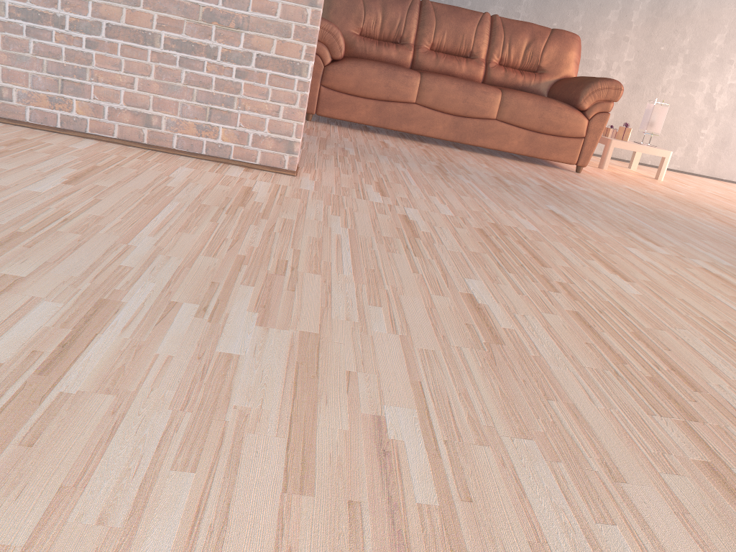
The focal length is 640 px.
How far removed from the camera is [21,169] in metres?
1.79

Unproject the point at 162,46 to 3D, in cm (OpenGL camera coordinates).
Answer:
(-73, 81, -226)

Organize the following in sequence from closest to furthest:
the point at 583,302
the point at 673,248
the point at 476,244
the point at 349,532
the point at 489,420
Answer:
the point at 349,532
the point at 489,420
the point at 583,302
the point at 476,244
the point at 673,248

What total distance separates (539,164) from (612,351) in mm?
3390

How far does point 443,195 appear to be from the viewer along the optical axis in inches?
105

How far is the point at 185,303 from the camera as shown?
116cm

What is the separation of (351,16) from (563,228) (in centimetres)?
293

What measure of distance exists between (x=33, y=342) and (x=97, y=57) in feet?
5.43

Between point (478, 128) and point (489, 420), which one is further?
point (478, 128)

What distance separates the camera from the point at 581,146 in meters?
4.42

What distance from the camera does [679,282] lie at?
2042 millimetres

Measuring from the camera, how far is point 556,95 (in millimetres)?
4704

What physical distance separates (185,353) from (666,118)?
20.5 feet

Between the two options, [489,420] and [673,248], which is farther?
[673,248]

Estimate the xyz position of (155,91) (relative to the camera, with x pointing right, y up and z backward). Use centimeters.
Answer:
(-77, 67, -231)

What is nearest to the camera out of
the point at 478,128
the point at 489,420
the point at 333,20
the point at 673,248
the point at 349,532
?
the point at 349,532

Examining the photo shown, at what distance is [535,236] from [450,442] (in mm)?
1494

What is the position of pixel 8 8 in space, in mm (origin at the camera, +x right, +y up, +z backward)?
(-1235, 921, -2193)

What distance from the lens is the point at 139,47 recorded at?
226 cm

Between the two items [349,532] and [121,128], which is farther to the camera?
[121,128]

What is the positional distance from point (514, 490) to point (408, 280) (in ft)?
2.51

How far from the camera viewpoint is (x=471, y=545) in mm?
710

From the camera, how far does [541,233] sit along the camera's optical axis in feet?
7.65
